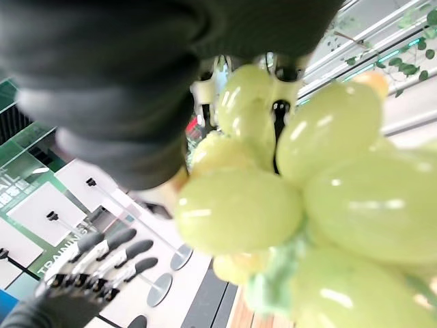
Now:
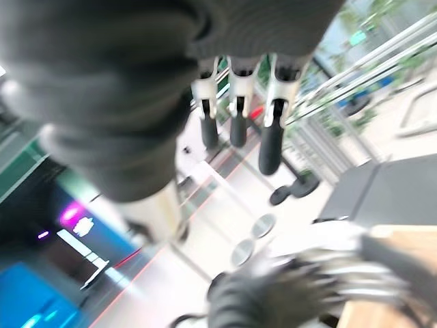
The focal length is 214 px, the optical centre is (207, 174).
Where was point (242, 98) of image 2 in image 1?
moved
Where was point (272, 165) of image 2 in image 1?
moved
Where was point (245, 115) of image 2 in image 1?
moved
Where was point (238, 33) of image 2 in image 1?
on the gripper
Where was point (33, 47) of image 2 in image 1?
on the gripper
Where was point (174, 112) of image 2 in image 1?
on the gripper
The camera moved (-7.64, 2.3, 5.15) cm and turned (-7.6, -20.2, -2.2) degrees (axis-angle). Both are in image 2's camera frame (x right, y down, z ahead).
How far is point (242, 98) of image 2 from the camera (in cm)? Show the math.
Match in image 1: it moved, so can't triangulate
Depth by eye ≈ 16.1 cm
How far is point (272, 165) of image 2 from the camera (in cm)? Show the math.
Match in image 1: it moved, so can't triangulate
Depth by eye ≈ 14.4 cm
